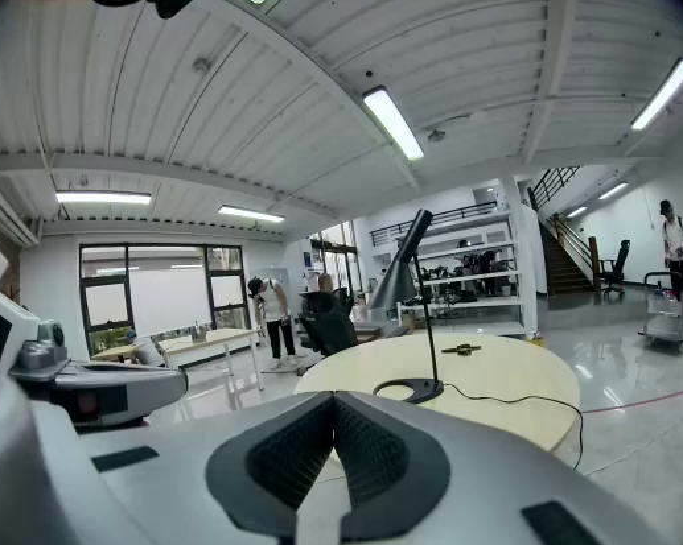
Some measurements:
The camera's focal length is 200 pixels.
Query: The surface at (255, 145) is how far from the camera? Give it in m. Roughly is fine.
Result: 2.1 meters.
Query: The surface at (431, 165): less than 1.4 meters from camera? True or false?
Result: False.
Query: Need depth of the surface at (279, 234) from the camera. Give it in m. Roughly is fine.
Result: 5.4 meters.
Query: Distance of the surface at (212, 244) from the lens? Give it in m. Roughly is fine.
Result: 4.2 meters.
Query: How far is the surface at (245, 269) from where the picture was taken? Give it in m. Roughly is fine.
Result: 4.6 meters.
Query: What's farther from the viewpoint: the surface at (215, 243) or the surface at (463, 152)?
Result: The surface at (215, 243).
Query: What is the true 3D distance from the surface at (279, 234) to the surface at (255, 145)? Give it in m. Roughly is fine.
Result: 3.4 meters.
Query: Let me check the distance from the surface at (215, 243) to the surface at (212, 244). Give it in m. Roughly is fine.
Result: 0.1 meters.
